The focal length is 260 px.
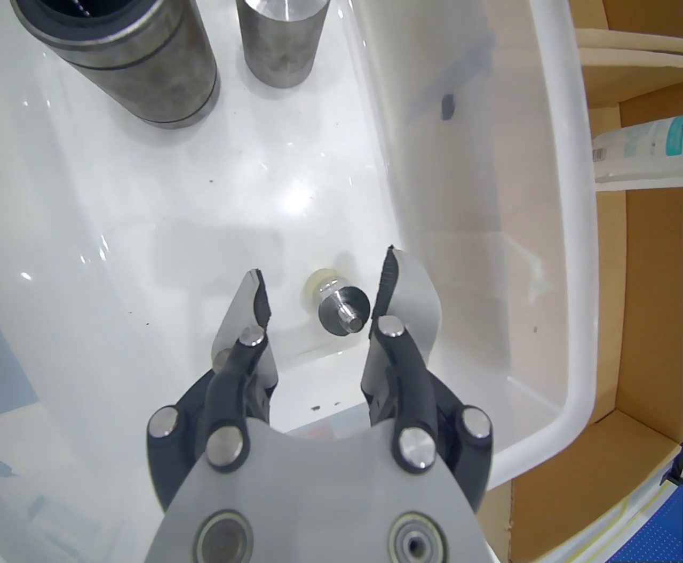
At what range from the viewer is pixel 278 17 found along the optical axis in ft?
0.294

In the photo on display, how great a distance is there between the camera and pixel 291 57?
113mm

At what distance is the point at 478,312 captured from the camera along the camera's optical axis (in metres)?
0.121

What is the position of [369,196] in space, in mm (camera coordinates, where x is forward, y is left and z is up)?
(159, -23, 47)

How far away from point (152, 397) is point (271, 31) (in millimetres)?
202

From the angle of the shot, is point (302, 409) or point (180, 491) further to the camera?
point (302, 409)

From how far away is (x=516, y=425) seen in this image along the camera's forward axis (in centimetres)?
9.7

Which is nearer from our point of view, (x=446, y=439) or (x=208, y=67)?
(x=446, y=439)

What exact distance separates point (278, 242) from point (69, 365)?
13.9cm

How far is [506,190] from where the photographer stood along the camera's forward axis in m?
0.087

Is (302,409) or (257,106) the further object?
(302,409)

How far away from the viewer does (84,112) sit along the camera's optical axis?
0.120 metres

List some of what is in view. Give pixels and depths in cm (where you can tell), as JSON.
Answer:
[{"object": "cream cap", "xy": [314, 281]}, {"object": "clear plastic bin", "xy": [538, 223]}, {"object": "smaller solid steel cylinder", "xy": [283, 37], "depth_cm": 9.9}, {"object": "large hollow steel cylinder", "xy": [133, 59], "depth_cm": 7.8}]

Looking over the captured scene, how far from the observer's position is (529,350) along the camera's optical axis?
9.8 cm

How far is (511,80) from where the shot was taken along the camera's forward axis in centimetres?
7.2

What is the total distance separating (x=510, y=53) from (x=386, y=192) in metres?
0.094

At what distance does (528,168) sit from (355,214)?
9.6 centimetres

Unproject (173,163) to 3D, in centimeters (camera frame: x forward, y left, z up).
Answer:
(13.4, 8.5, 5.8)
